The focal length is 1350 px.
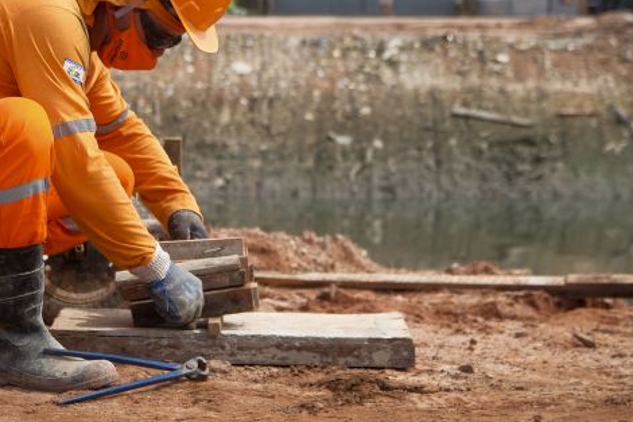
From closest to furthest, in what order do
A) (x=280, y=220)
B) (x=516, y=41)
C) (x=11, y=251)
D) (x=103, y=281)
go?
1. (x=11, y=251)
2. (x=103, y=281)
3. (x=280, y=220)
4. (x=516, y=41)

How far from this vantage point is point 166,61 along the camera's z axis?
2336cm

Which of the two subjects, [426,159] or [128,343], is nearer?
[128,343]

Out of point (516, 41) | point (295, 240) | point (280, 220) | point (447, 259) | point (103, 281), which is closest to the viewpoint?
point (103, 281)

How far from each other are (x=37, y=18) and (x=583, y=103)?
20279 mm

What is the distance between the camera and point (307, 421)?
4391 millimetres

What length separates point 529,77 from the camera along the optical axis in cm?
2432

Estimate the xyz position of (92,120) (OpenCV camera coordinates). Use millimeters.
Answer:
(-749, -301, 4470)

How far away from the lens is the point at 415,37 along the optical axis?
1000 inches

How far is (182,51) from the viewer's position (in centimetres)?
2370

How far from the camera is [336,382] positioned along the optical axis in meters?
4.86

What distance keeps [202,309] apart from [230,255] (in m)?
0.26

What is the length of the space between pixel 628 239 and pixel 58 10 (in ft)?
50.3

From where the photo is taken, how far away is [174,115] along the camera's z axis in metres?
22.5

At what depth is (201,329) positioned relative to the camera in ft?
16.6

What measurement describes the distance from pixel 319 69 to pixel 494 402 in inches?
771

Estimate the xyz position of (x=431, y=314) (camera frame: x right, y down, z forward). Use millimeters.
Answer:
(589, 531, 7003)

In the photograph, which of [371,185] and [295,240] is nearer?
[295,240]

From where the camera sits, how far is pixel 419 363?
5.37 metres

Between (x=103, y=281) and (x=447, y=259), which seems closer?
(x=103, y=281)

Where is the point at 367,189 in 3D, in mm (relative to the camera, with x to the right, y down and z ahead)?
(817, -351, 21982)

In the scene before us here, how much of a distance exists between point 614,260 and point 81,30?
1302 centimetres

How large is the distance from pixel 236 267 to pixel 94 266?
107cm
